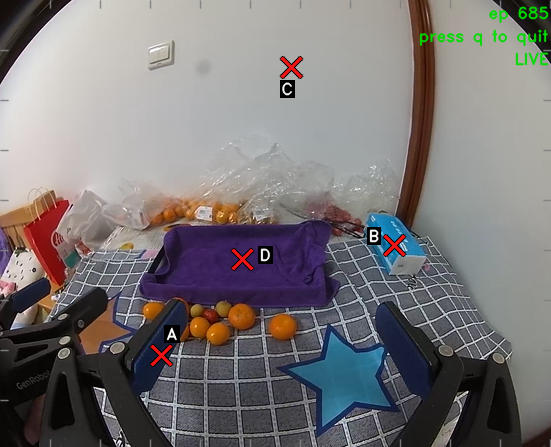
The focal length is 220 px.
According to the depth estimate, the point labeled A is seven centimetres from the camera.
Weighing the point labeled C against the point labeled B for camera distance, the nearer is the point labeled B.
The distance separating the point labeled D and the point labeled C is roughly fifty-three centimetres.
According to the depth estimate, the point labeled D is forty-six centimetres from the camera.
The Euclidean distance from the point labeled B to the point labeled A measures forty-four centimetres.
